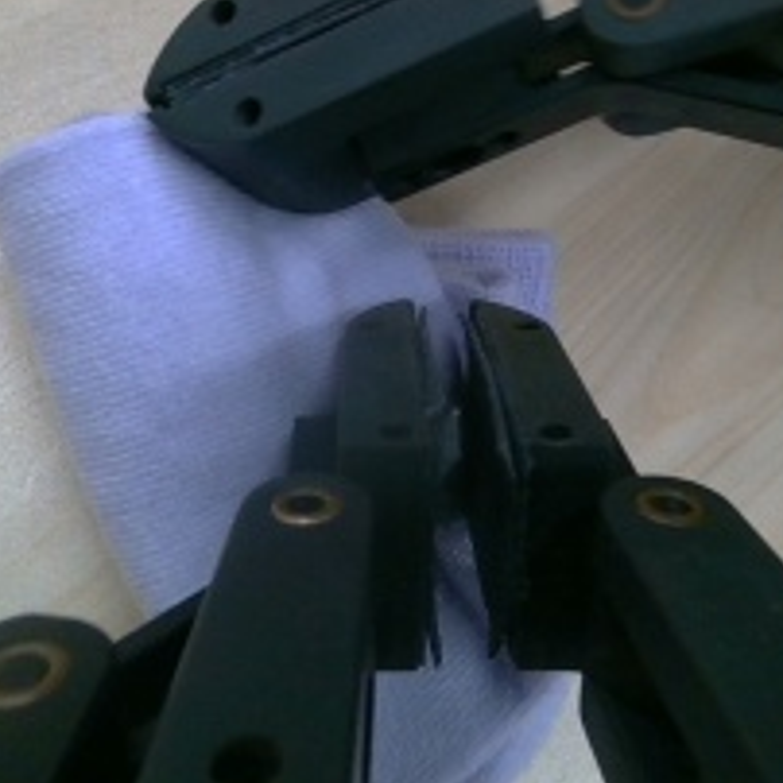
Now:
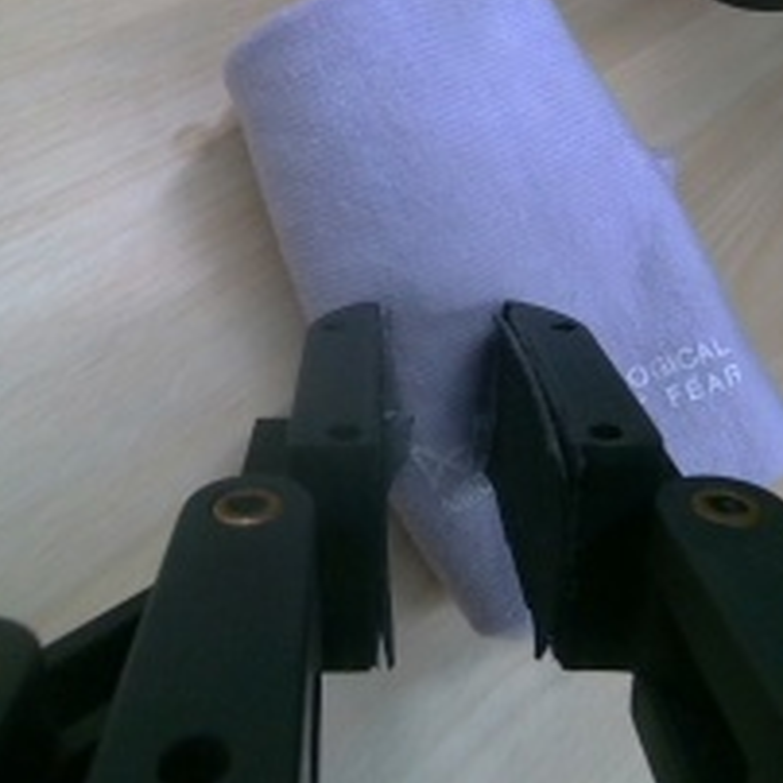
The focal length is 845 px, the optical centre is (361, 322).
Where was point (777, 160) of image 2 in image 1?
[726, 185]
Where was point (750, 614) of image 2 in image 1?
on the gripper
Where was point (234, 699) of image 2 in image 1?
on the gripper
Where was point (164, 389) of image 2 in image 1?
[16, 487]
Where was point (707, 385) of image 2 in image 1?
hidden
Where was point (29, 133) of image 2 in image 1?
out of view
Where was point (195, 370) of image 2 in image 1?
[53, 462]
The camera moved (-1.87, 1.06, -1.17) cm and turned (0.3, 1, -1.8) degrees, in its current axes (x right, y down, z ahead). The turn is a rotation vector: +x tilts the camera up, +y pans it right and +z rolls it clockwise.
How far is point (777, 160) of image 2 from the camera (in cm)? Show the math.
Same point in image 1: (726, 185)
Lens distortion: small
With the camera's turn undone = (726, 185) rotated by (-0.3, -1, 1.8) degrees = (712, 202)
Shift in x = 712 - 777 = -65 px
Pixels from centre = 712 - 361 = 351 px
Depth = (focal length × move right - pixels from centre × move ahead) / shift = (845 × (-1.87) - 351 × (-1.17)) / (-65) = (-1580.15 - (-410.67)) / (-65) = -1169.48 / (-65) = 18.0 cm
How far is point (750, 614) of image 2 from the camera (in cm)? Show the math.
Same point in image 1: it moves with the camera, so can't triangulate
Estimated depth ≈ 5.5 cm
